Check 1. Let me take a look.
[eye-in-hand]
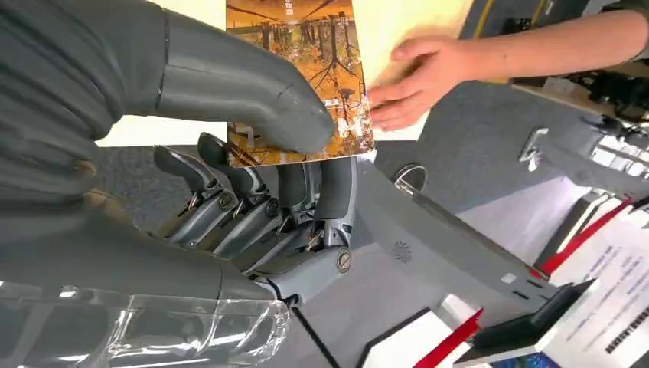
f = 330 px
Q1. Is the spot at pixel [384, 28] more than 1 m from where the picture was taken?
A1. nope

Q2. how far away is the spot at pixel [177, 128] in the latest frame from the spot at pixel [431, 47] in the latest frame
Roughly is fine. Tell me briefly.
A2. About 0.33 m, straight-line.

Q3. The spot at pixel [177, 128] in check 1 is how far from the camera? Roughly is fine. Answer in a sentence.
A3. It's about 0.31 m away.

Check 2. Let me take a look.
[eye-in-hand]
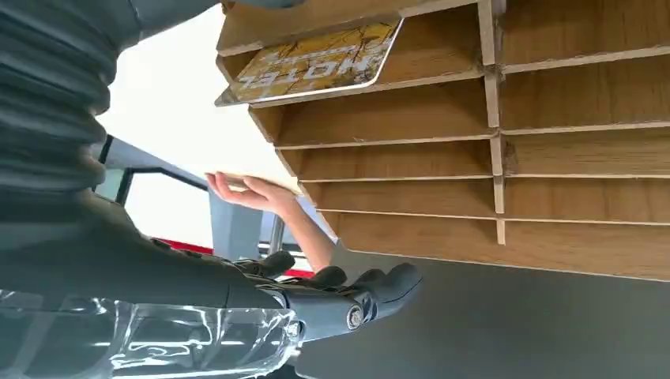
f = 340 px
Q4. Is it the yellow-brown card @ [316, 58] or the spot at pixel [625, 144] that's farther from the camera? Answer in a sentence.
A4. The more distant is the spot at pixel [625, 144].

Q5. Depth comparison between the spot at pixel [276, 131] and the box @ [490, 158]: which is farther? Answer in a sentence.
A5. The spot at pixel [276, 131] is further away.

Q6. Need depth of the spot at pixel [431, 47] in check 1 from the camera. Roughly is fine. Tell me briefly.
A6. 0.43 m.

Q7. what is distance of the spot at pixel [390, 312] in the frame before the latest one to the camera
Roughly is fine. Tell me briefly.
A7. Approximately 3.11 m.

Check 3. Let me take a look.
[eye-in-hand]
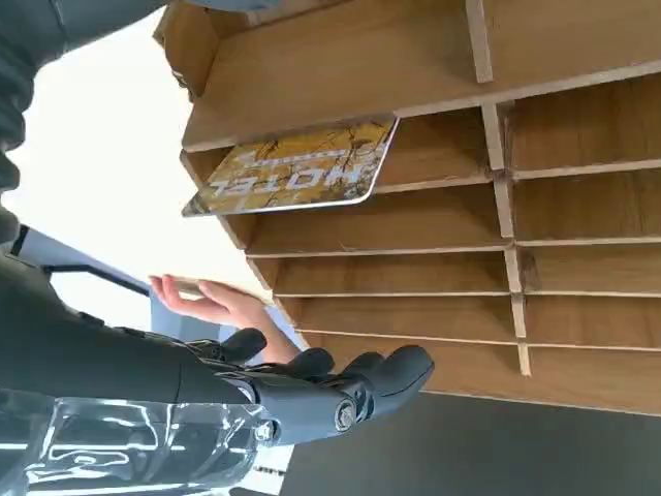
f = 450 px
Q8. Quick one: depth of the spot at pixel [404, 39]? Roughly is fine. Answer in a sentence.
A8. The spot at pixel [404, 39] sits about 0.13 m away.

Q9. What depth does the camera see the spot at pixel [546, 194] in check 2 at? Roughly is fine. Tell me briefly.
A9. Looks like 0.15 m.

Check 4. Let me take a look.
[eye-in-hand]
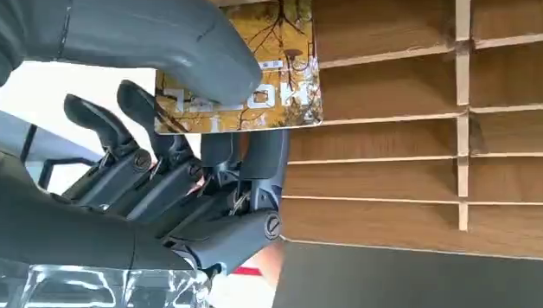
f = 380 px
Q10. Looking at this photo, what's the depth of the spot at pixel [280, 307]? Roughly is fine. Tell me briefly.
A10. Maybe 0.28 m.

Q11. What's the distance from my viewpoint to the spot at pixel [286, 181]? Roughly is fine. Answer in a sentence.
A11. The spot at pixel [286, 181] sits about 0.21 m away.

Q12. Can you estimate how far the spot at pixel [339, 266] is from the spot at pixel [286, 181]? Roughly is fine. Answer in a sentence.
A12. They're about 0.12 m apart.

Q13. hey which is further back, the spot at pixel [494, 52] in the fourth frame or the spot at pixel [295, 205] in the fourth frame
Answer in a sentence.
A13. I think the spot at pixel [295, 205] in the fourth frame.

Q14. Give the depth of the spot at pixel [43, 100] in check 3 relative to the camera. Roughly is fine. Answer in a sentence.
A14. That's 0.25 m.

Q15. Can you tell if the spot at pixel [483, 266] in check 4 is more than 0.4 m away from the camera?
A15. nope

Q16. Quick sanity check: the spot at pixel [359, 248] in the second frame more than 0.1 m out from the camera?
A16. yep

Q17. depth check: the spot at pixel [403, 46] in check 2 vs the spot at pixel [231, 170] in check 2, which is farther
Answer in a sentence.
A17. The spot at pixel [231, 170] in check 2 is further away.

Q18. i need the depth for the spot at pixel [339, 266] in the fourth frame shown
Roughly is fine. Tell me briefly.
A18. Close to 0.29 m.

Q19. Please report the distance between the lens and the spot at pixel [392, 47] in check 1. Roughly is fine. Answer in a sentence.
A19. It's roughly 0.43 m from the lens.

